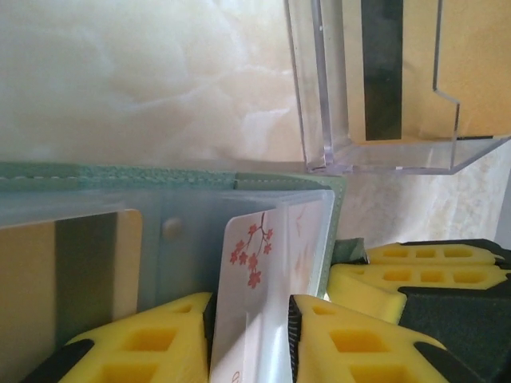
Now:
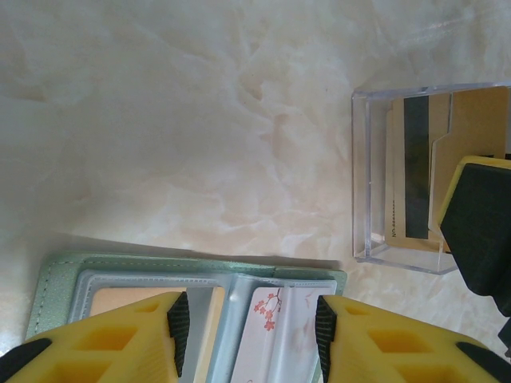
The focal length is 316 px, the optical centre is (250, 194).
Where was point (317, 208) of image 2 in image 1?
[290, 64]
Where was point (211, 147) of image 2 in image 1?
out of view
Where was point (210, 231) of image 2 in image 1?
[94, 117]
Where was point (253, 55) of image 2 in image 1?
out of view
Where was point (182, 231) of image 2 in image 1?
[23, 122]
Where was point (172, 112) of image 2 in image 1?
out of view
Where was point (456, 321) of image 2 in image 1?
[453, 204]
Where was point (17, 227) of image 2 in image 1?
out of view
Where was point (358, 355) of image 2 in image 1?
on the gripper
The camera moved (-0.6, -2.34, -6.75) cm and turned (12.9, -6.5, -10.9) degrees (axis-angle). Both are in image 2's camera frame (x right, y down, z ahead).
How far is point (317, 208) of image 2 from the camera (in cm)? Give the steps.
Same point in image 1: (290, 64)
Lens distortion: small
Corrected for the turn = (290, 64) rotated by (-12.9, 6.5, 10.9) degrees = (340, 152)
Shift in y = 152 − 208 = -56 px
Pixels from centre = 152 − 194 = -42 px
Depth = (focal length × move down − pixels from centre × move ahead) / shift = (316 × (-2.34) − (-42) × (-6.75)) / (-56) = (-739.44 − 283.5) / (-56) = -1022.94 / (-56) = 18.3 cm
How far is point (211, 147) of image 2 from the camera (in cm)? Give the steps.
Same point in image 1: out of view, so can't triangulate
Depth by eye ≈ 13.7 cm
